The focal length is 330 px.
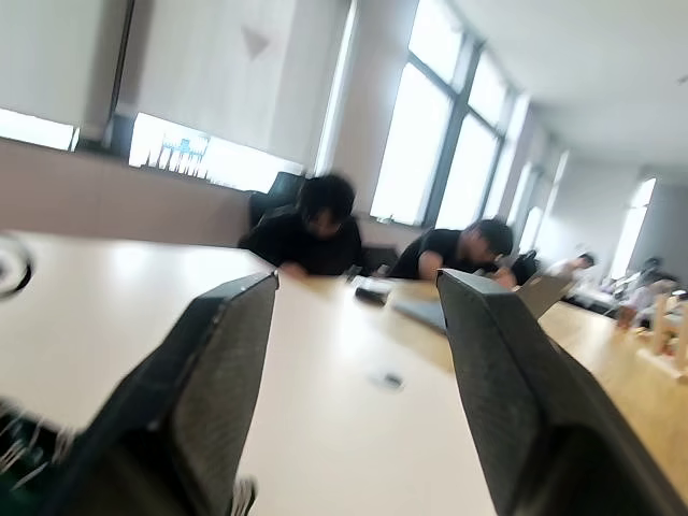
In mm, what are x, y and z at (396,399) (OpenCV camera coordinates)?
(65, 179, 455)

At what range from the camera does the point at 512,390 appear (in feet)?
0.209

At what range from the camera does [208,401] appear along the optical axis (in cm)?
6.4

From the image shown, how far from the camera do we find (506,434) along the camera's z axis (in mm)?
66

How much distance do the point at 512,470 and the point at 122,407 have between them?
0.237ft

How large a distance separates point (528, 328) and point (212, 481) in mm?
71

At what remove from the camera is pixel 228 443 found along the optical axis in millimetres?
72

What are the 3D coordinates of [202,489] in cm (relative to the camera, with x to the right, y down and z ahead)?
(-2.8, 4.2, 6.3)

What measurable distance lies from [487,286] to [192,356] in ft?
0.225

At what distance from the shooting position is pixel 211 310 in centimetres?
6.9

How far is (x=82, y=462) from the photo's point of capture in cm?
4.8

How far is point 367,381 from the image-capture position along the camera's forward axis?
1.592 feet

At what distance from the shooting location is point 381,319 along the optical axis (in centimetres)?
80.2

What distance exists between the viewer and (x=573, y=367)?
2.46 inches

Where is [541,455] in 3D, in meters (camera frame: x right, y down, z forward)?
(0.034, 0.032, 0.057)

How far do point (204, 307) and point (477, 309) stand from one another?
0.198ft
